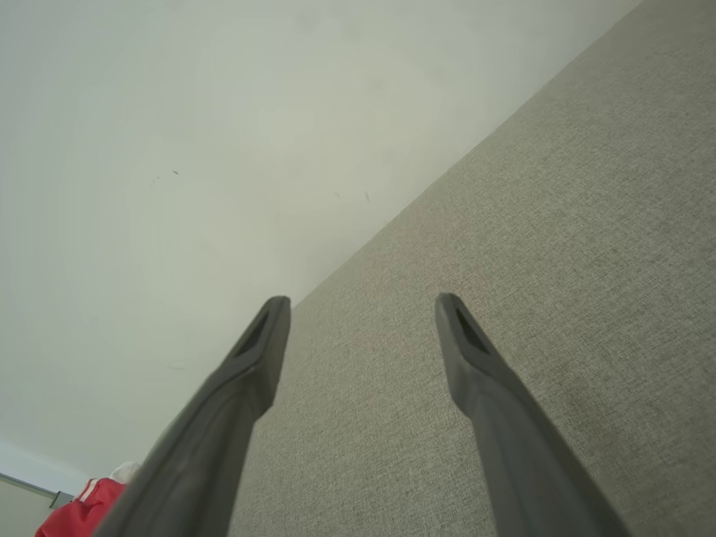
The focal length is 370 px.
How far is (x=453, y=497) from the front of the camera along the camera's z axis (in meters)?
0.173

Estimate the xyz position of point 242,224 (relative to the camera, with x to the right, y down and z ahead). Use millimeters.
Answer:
(-189, -72, 610)

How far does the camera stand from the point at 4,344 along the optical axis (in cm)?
75.5

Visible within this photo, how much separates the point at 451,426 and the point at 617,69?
0.309 metres

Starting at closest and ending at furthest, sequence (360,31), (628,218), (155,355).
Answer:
(628,218)
(360,31)
(155,355)

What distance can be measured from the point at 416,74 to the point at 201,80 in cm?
29.2

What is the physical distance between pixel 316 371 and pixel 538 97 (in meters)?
0.349

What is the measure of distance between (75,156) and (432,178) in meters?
0.543

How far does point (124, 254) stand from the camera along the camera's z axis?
0.643m

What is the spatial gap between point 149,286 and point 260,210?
26.7cm

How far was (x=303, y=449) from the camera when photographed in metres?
0.273

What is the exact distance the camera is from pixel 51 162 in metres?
0.562

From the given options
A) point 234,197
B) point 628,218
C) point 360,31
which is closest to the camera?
point 628,218

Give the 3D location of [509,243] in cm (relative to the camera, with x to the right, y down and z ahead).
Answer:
(10.2, -1.7, 24.3)

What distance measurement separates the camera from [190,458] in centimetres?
6.4

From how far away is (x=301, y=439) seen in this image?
282 mm

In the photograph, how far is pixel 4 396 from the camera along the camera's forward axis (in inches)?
32.91

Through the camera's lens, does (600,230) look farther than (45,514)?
No

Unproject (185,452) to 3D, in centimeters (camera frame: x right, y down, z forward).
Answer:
(-3.0, 3.2, 6.4)

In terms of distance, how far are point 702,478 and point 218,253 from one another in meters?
0.641

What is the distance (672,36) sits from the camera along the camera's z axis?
258 millimetres

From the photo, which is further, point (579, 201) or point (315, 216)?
point (315, 216)

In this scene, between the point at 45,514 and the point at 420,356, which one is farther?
the point at 45,514
